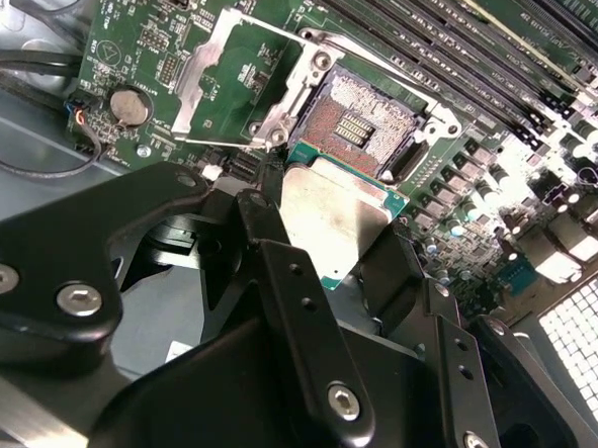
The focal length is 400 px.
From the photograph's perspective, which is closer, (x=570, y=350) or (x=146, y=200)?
(x=146, y=200)

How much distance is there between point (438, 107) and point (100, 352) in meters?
0.20

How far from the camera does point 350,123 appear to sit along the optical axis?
221mm

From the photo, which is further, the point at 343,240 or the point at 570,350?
the point at 570,350

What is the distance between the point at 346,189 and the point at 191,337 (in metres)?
0.10

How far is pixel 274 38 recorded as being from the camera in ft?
0.65

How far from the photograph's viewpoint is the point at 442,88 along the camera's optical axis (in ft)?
0.68

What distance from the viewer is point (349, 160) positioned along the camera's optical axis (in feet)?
0.76

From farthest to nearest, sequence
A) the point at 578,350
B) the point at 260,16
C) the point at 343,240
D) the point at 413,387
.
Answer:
the point at 578,350
the point at 260,16
the point at 343,240
the point at 413,387

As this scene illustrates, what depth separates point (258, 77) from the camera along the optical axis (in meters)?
0.21

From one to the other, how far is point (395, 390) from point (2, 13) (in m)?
0.26

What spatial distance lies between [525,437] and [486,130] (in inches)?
6.77

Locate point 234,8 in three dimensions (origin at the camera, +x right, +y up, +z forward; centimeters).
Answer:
(-3.1, 10.3, 19.2)

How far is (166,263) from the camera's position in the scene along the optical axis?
0.11 meters

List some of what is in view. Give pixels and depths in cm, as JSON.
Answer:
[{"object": "coin battery", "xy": [129, 105], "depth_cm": 21.6}, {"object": "cpu cover", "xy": [229, 73], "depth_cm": 21.0}]

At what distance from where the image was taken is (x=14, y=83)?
0.23 metres

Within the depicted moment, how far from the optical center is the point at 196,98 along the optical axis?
0.562ft

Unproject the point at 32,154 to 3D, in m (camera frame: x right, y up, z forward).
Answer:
(-0.145, 0.038, 0.217)
